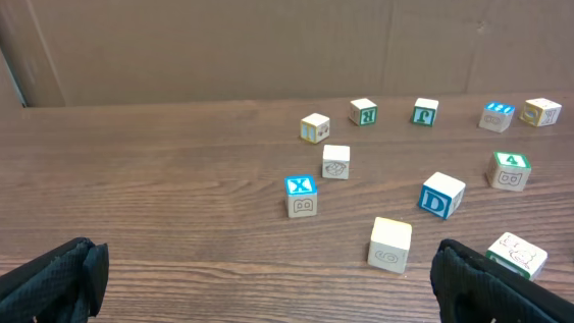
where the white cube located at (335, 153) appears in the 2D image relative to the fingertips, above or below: above
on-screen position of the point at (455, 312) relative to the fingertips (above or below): below
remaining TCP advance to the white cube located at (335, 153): 10.6 inches
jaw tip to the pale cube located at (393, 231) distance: 8.7 inches
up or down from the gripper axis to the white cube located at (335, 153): down
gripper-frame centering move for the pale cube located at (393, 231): 4.5 inches to the right and 4.7 inches down
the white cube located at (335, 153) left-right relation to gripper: right
